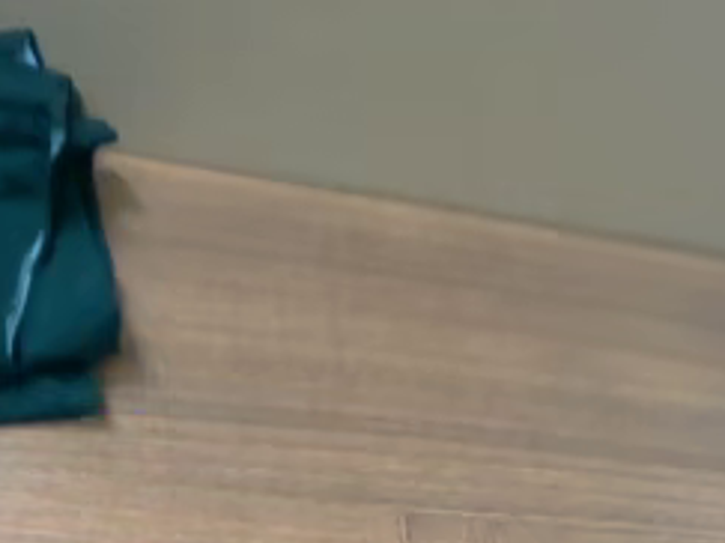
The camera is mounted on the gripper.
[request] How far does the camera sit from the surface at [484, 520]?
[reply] Approximately 39.8 cm.
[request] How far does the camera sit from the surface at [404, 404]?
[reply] Approximately 45.4 cm.
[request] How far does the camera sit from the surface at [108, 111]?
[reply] Approximately 59.1 cm.
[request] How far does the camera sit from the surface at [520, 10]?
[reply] Approximately 57.0 cm.
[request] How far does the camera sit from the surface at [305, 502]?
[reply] Approximately 38.3 cm.
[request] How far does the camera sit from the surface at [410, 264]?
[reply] Approximately 56.8 cm.
